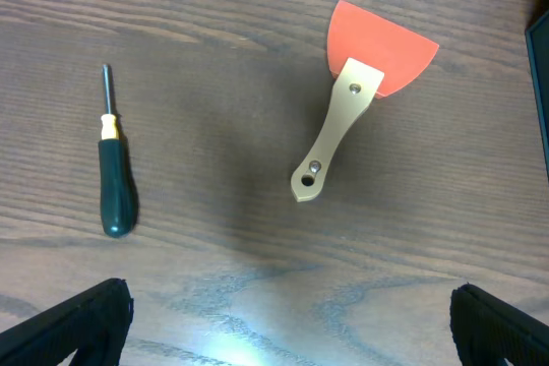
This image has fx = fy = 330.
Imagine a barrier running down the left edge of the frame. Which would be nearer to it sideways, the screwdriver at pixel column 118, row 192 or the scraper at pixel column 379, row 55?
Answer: The screwdriver.
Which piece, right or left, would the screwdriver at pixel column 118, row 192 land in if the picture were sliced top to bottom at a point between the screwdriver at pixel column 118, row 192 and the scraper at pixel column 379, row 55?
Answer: Left.
